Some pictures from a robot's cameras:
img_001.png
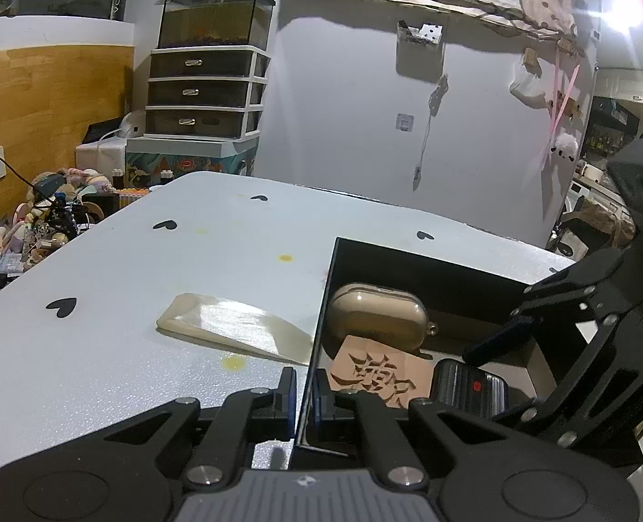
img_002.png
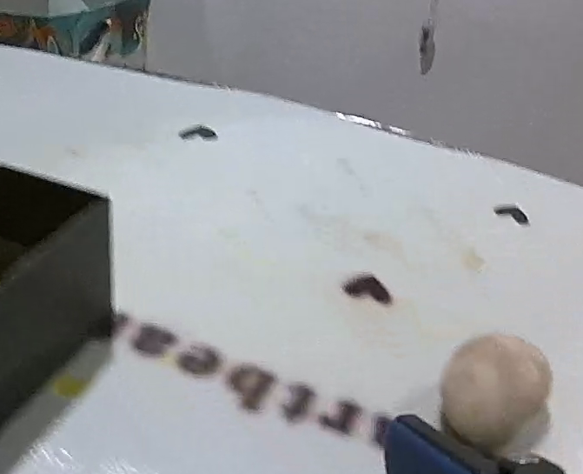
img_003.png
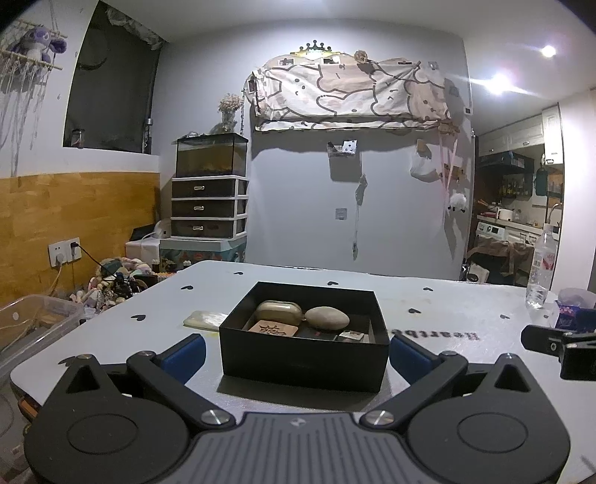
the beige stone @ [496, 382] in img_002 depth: 27 cm
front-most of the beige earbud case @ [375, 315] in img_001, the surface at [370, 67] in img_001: the beige earbud case @ [375, 315] in img_001
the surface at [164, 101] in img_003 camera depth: 126 cm
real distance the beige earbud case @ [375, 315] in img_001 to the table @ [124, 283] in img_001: 21 cm
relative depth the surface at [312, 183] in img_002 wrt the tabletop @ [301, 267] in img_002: 9 cm
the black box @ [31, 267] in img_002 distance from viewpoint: 23 cm
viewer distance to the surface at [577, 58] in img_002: 99 cm
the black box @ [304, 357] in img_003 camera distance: 30 cm
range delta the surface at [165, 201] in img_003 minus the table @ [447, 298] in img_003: 81 cm
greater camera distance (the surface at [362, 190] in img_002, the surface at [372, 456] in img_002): the surface at [362, 190] in img_002
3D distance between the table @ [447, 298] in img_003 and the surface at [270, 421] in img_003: 67 cm
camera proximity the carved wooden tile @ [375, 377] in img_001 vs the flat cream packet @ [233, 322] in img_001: the carved wooden tile
